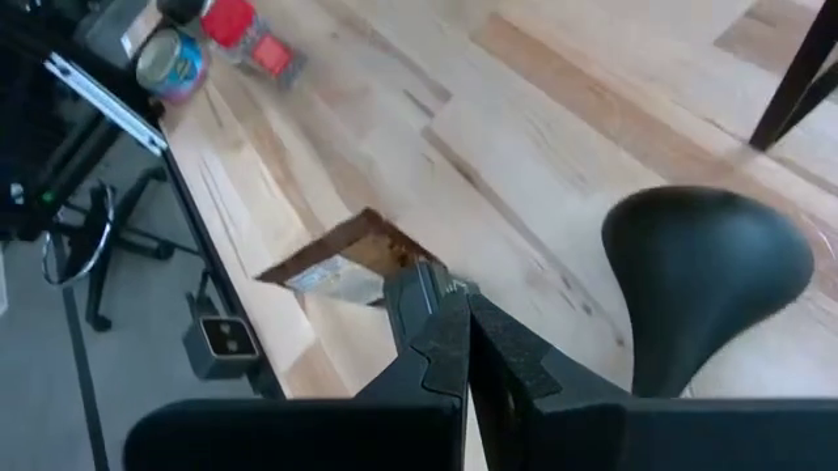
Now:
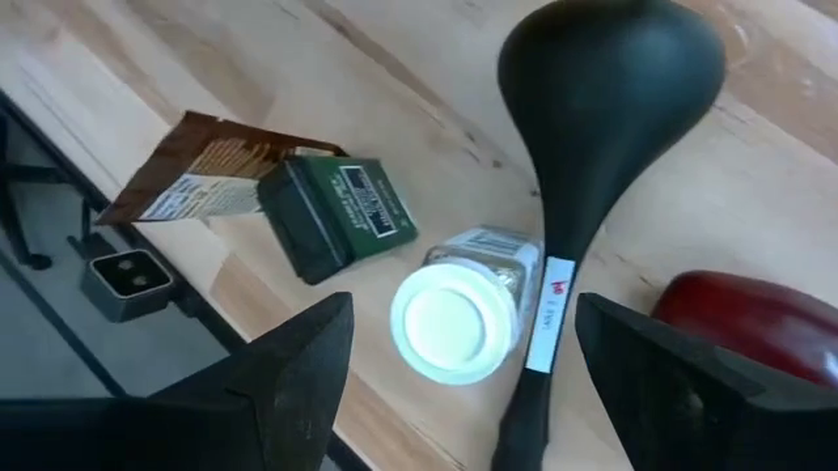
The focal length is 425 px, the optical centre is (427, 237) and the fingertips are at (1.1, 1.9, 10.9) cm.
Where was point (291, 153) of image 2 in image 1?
[416, 260]
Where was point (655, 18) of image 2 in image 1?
[749, 215]
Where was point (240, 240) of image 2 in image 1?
[329, 330]
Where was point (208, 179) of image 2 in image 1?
[349, 264]
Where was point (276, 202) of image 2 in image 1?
[400, 295]
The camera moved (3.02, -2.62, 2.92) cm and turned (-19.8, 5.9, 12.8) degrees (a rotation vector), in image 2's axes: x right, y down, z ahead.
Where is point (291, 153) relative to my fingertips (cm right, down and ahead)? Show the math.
Same point in image 1: (416, 260)
Lens distortion: small
Corrected for the turn = (416, 260) rotated by (19.8, -5.9, -12.8) degrees = (359, 117)
Parallax in x = 359 - 291 = 68 px
Pixels from centre = 359 - 427 = -68 px
Depth = (focal length · move right - pixels from centre · move ahead) / parallax = (425 · 3.02 - (-68) · 2.92) / 68 = (1283.5 - (-198.56)) / 68 = 1482.06 / 68 = 21.8 cm
Right of the camera = (x - centre x) · depth / focal length = (291 - 427) · 21.8 / 425 = -7.0 cm
Down from the camera = (y - centre y) · depth / focal length = (153 - 237) · 21.8 / 425 = -4.3 cm
Offset = (right, down, depth) - fingertips = (-7.0, -4.3, 21.8) - (1.1, 1.9, 10.9) = (-8.1, -6.2, 10.9) cm
Between the fingers? no
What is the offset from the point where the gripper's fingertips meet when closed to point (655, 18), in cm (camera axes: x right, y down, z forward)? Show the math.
Same point in image 1: (749, 215)
Lens distortion: small
Corrected for the turn = (749, 215) rotated by (19.8, -5.9, -12.8) degrees = (685, -5)
Parallax in x = 685 - 655 = 30 px
Pixels from centre = 685 - 427 = 258 px
Depth = (focal length · move right - pixels from centre · move ahead) / parallax = (425 · 3.02 - 258 · 2.92) / 30 = (1283.5 - 753.36) / 30 = 530.14 / 30 = 17.7 cm
Right of the camera ≈ 9.7 cm
Down from the camera ≈ -9.3 cm
Offset = (right, down, depth) - fingertips = (9.7, -9.3, 17.7) - (1.1, 1.9, 10.9) = (8.6, -11.2, 6.8) cm
Between the fingers? no
